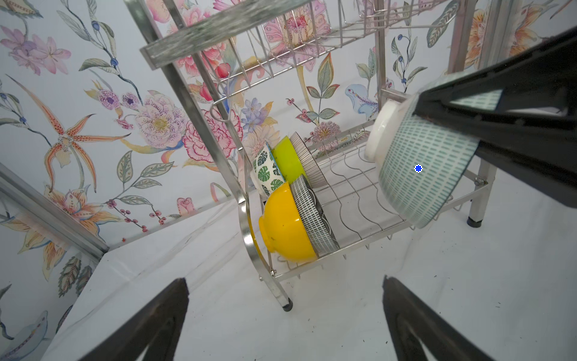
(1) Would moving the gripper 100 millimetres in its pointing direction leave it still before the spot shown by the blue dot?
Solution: no
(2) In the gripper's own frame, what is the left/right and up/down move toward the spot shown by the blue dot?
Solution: 83 millimetres to the right and 35 millimetres up
